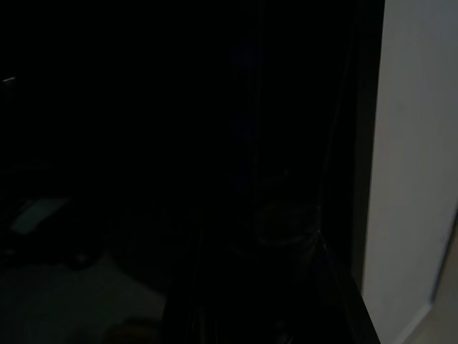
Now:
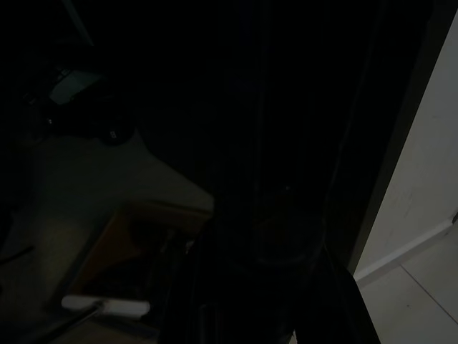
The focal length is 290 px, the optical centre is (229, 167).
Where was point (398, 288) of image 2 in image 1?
out of view
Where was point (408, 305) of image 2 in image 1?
out of view
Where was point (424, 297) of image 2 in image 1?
out of view
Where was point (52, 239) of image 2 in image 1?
out of view
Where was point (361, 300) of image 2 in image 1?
on the gripper
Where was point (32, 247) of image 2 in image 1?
out of view
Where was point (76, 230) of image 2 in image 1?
out of view
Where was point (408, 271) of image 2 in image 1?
out of view
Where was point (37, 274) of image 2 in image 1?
out of view
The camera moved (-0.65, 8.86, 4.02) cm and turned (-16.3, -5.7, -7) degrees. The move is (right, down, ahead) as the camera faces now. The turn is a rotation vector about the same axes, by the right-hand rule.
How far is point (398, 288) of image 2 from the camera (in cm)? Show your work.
In image 1: out of view, so can't triangulate
Depth by eye ≈ 76.8 cm
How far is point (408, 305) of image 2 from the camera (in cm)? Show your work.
In image 1: out of view, so can't triangulate
Depth by eye ≈ 73.7 cm
